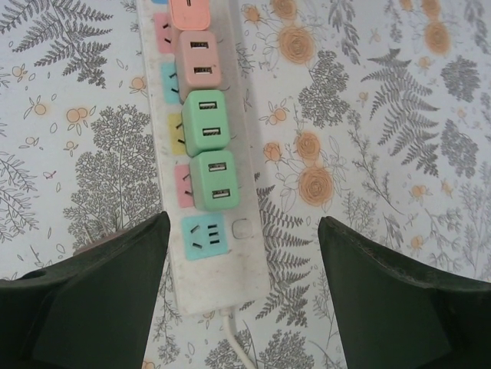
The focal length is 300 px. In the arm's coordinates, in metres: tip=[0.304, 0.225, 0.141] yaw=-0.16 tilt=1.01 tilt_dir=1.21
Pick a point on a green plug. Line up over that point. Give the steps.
Green plug: pixel (205, 121)
Where the gripper would land: (208, 219)
Gap right in the picture ≈ -0.012 m
Gap up in the picture ≈ 0.066 m
Picture right, in the arm's axes = (cos(yaw), sin(yaw)) = (cos(-0.16), sin(-0.16)) = (0.987, -0.159)
Picture up, in the arm's axes = (-sin(yaw), cos(yaw)) = (0.159, 0.987)
Move = gap right × picture right + gap up × picture up = -0.012 × (0.987, -0.159) + 0.066 × (0.159, 0.987) = (-0.001, 0.067) m
Target = tip + move = (0.304, 0.225) + (-0.001, 0.067) = (0.303, 0.292) m
Length of the move = √((-0.001)² + 0.067²) = 0.067 m
Lined up already (within 0.02 m)? 0.067 ≥ 0.02, so no
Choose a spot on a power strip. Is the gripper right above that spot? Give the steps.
Power strip: pixel (213, 280)
Where the gripper would land: (208, 219)
Gap right in the picture ≈ 0.005 m
Gap up in the picture ≈ -0.048 m
Picture right, in the arm's axes = (cos(yaw), sin(yaw)) = (cos(-0.16), sin(-0.16)) = (0.987, -0.159)
Picture up, in the arm's axes = (-sin(yaw), cos(yaw)) = (0.159, 0.987)
Move = gap right × picture right + gap up × picture up = 0.005 × (0.987, -0.159) + (-0.048) × (0.159, 0.987) = (-0.003, -0.048) m
Target = tip + move = (0.304, 0.225) + (-0.003, -0.048) = (0.301, 0.177) m
Length of the move = √((-0.003)² + (-0.048)²) = 0.048 m
Lined up (within 0.02 m)? 0.048 ≥ 0.02, so no
